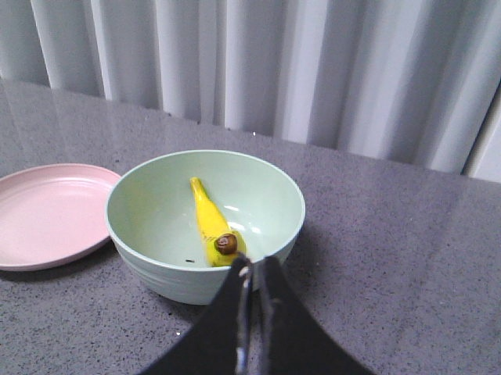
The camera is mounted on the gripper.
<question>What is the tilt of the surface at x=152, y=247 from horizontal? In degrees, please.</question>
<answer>49 degrees</answer>
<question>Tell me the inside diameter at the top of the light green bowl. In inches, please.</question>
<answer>7.3 inches</answer>
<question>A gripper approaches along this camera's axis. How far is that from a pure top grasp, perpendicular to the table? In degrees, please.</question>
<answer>56 degrees</answer>
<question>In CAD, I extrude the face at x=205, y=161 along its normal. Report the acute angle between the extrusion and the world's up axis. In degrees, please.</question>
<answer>74 degrees</answer>
